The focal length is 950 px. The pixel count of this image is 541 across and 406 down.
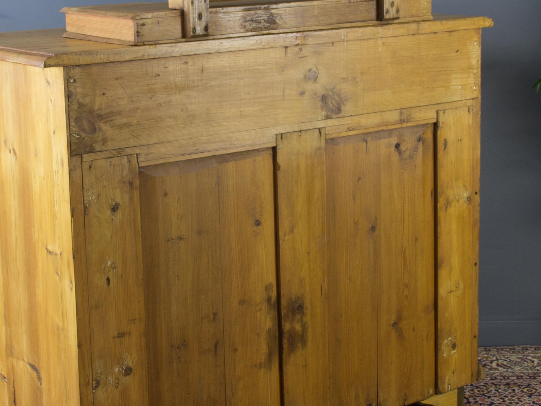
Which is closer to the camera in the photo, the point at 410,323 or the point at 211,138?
the point at 211,138

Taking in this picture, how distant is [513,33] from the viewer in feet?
10.1

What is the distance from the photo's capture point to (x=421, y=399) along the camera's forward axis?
2640 mm

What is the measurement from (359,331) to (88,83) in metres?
1.00

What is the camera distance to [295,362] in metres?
2.35

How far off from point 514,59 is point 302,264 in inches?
48.0

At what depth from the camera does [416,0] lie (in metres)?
2.41

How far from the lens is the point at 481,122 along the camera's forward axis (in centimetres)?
301

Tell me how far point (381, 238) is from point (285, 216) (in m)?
0.32

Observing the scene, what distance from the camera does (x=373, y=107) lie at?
2346 millimetres

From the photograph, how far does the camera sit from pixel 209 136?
6.89ft

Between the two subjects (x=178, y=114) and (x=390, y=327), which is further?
(x=390, y=327)

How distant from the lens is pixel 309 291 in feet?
7.68

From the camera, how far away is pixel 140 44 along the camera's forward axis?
1976 mm

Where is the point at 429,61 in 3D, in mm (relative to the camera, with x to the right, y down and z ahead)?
(407, -364, 2426)

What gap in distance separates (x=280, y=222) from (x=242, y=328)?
261 mm

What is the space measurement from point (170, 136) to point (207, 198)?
18 cm

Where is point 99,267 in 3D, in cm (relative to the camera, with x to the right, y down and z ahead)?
(-36, 13, 200)

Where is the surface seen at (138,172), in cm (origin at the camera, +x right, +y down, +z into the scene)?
(-28, -7, 202)

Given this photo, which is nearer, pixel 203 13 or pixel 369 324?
pixel 203 13

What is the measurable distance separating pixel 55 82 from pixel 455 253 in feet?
4.05
